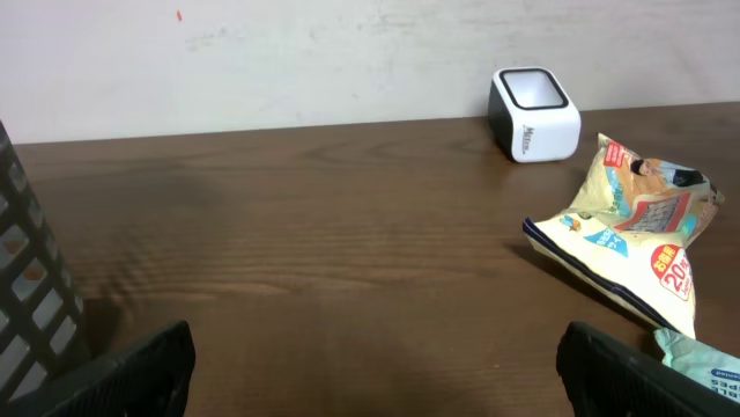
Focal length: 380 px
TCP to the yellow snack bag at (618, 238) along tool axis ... 0.198 m
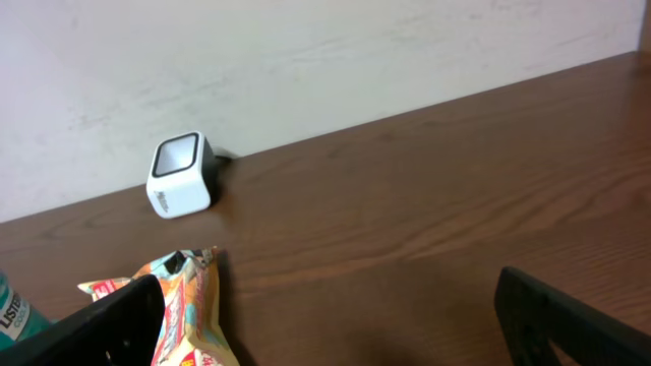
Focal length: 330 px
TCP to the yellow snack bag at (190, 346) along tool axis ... 0.086 m
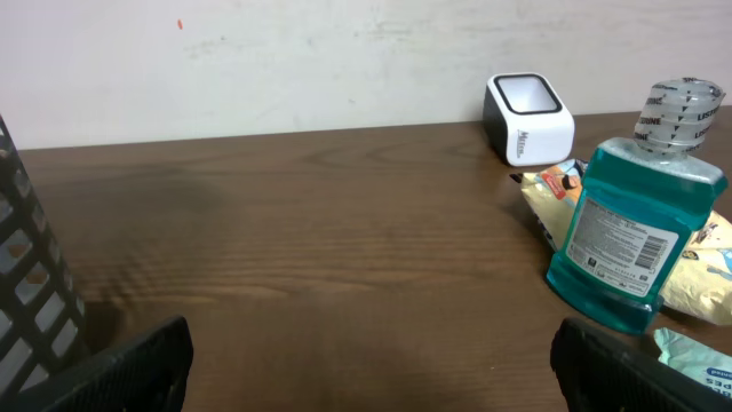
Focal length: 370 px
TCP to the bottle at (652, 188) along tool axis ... 0.134 m
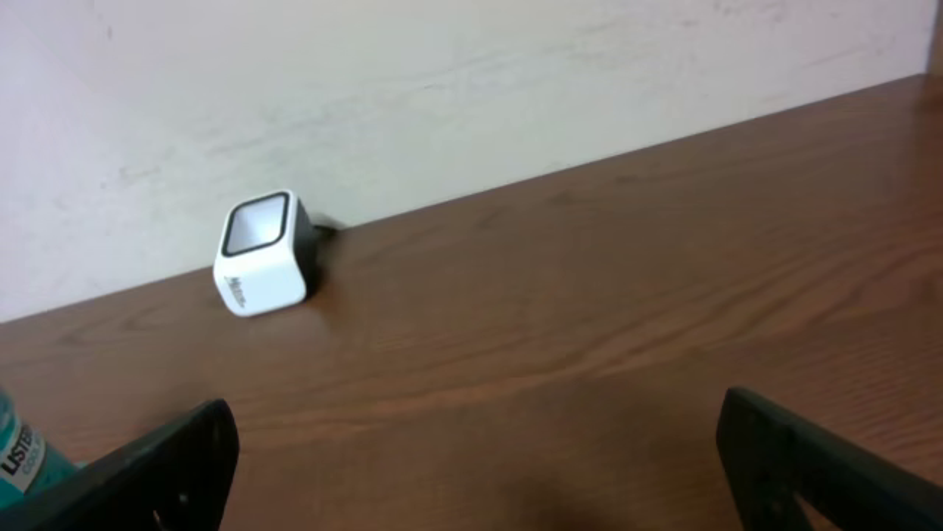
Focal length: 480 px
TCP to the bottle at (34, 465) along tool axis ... 0.129 m
